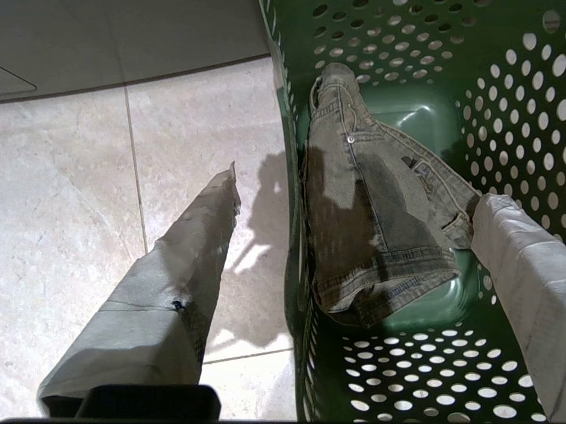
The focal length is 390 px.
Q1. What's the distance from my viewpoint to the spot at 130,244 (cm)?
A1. roughly 53.2 cm

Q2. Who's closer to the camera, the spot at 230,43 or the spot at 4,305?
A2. the spot at 230,43

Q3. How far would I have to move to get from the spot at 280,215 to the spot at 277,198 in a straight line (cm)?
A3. roughly 2.4 cm

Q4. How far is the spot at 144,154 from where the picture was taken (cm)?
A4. roughly 54.0 cm

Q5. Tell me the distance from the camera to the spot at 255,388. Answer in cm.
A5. roughly 50.7 cm

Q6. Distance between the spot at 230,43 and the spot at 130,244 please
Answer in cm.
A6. roughly 28.0 cm

